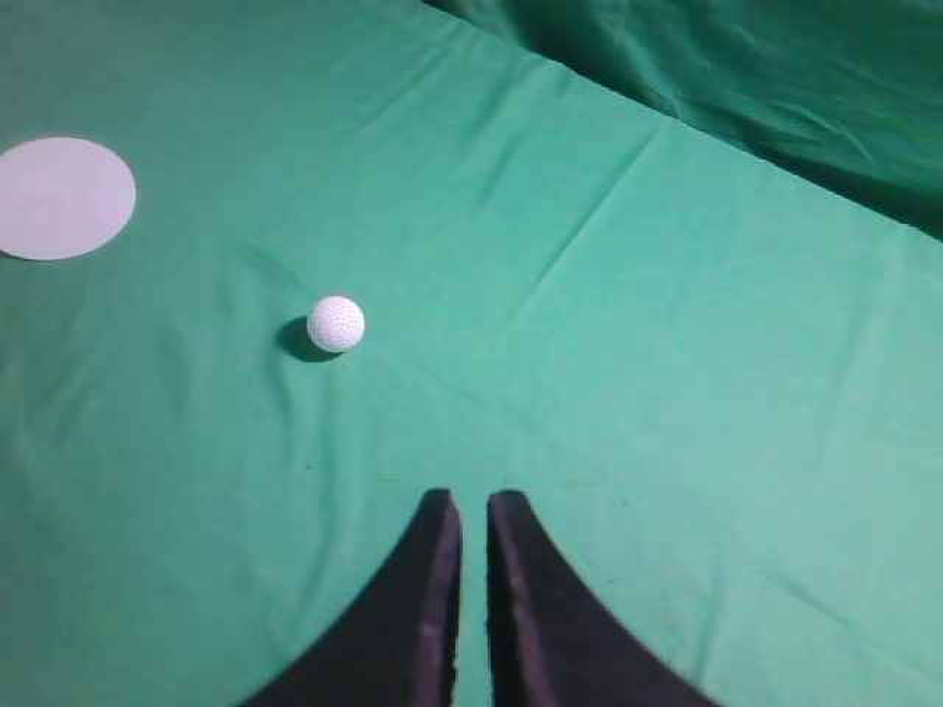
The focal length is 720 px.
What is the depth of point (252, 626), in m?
0.423
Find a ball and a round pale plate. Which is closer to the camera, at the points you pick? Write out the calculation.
Ball: pixel (335, 320), depth ≈ 49.9 cm
Round pale plate: pixel (67, 187), depth ≈ 59.0 cm
Depths: 49.9 < 59.0
Answer: ball
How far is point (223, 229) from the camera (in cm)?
58.6
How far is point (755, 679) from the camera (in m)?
0.420
